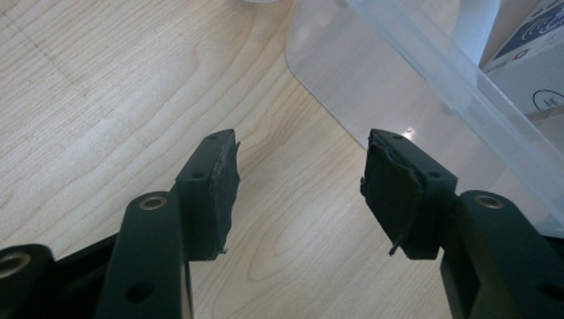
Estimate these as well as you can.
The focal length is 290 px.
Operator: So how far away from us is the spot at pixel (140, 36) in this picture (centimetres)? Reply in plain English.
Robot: In this image, the depth of the spot at pixel (140, 36) is roughly 18.3 cm.
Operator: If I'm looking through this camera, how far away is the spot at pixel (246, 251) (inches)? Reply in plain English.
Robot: Relative to the camera, the spot at pixel (246, 251) sits at a depth of 6.9 in.
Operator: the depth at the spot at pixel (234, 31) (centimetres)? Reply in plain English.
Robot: Relative to the camera, the spot at pixel (234, 31) sits at a depth of 19.2 cm.
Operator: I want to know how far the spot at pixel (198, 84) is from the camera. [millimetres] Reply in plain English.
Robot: The z-distance from the camera to the spot at pixel (198, 84) is 184 mm.
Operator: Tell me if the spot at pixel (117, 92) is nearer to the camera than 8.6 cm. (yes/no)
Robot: No.
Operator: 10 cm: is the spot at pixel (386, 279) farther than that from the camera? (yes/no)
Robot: Yes.
